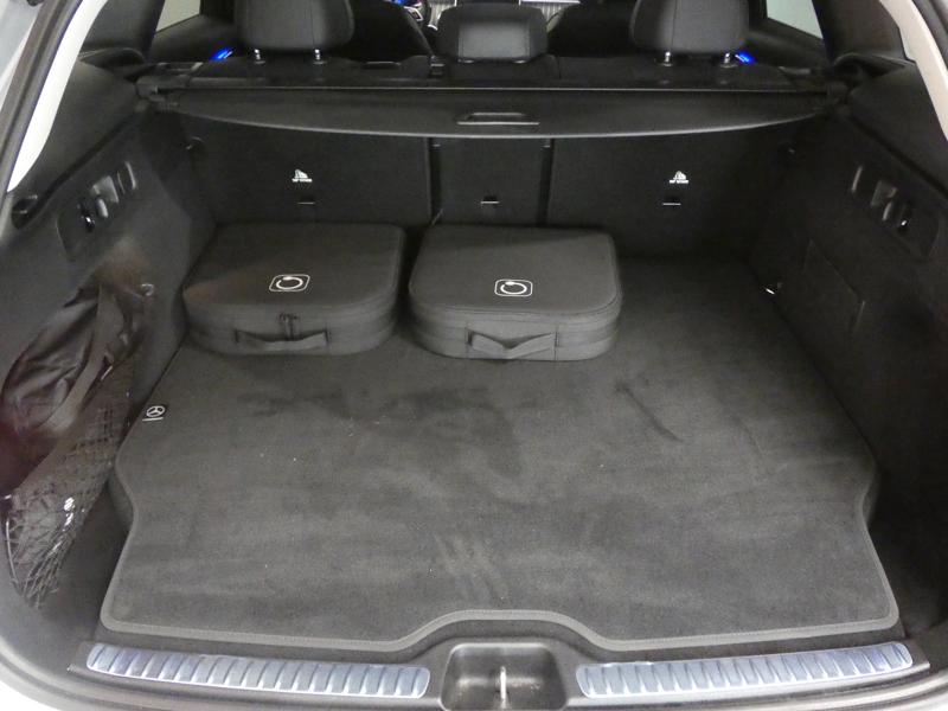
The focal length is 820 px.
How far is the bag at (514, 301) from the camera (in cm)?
153.6
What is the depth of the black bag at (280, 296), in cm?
154.9
